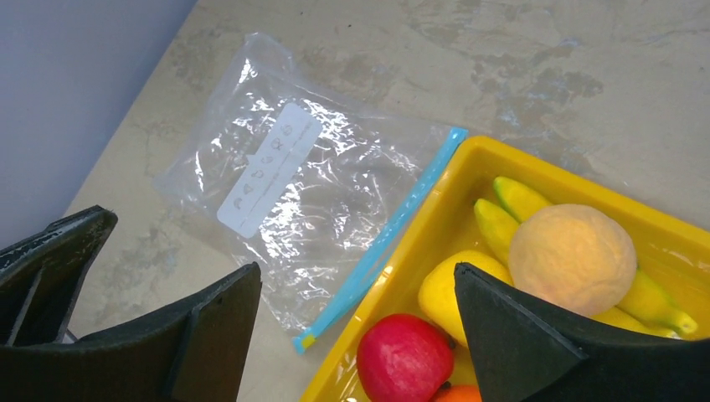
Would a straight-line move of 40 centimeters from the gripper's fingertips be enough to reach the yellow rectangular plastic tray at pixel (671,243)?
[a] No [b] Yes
b
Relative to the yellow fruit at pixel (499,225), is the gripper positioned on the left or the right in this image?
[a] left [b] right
a
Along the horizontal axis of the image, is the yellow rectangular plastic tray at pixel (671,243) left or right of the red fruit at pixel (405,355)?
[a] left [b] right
b
